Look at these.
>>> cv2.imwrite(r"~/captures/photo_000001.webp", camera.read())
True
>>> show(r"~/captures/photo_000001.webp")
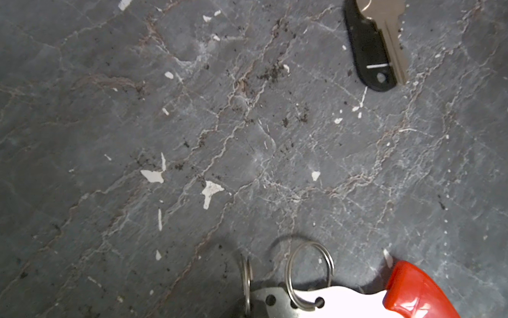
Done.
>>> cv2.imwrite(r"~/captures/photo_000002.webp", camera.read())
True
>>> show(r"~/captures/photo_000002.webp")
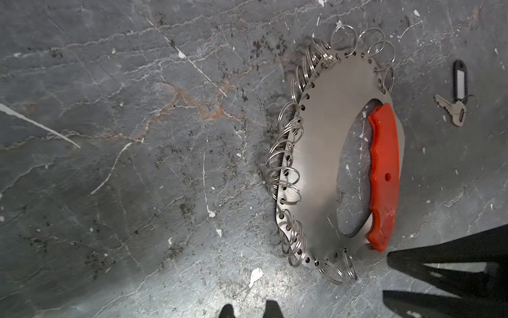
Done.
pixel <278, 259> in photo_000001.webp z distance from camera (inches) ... 4.1
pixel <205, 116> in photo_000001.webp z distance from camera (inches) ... 4.5
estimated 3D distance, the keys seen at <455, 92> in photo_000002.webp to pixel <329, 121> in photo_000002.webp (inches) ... 7.3
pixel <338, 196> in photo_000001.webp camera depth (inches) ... 4.4
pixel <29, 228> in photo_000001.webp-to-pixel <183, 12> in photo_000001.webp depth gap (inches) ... 1.0
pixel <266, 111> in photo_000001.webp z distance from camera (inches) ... 4.6
